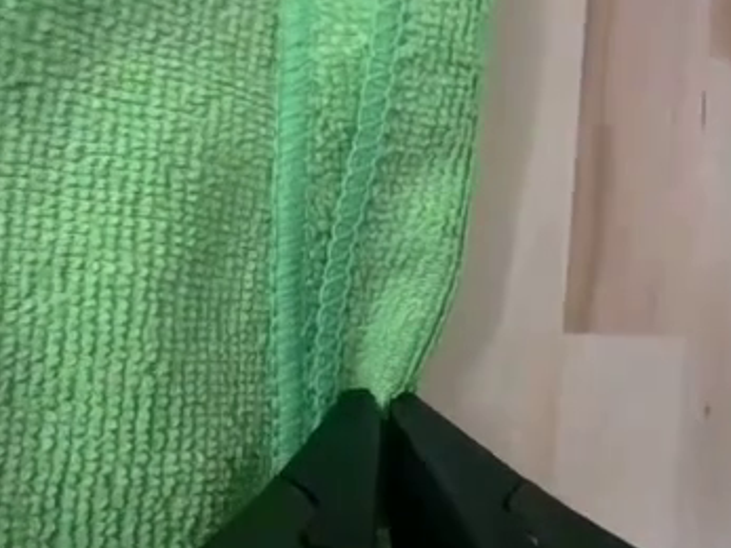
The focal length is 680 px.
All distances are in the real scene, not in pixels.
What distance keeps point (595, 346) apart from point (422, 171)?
0.076 meters

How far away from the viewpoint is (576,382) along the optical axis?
170 millimetres

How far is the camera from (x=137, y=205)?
0.344 feet

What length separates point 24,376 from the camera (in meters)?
0.096

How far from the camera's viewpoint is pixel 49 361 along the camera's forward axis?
9.7cm

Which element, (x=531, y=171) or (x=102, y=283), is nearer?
(x=102, y=283)

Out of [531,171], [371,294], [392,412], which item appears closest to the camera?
[392,412]

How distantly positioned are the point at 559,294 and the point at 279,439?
0.084 m

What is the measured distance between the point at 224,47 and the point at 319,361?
5.6 cm

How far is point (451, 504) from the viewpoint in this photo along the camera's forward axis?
0.225 feet

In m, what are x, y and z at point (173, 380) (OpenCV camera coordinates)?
(-0.031, 0.017, 0.106)

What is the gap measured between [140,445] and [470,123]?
0.084 meters

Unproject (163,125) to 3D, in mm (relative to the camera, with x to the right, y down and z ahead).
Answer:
(-32, -24, 109)

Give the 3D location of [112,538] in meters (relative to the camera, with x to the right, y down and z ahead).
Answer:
(-0.039, 0.041, 0.101)

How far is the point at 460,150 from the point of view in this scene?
13.2 cm

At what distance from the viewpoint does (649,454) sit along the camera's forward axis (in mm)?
187

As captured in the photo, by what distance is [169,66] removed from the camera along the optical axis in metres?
0.111

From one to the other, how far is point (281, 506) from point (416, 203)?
74 mm

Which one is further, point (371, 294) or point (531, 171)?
point (531, 171)

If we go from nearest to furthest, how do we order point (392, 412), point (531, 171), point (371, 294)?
point (392, 412), point (371, 294), point (531, 171)

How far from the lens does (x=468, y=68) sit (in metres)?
0.133

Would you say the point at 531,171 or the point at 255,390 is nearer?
the point at 255,390

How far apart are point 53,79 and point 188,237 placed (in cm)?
3.1
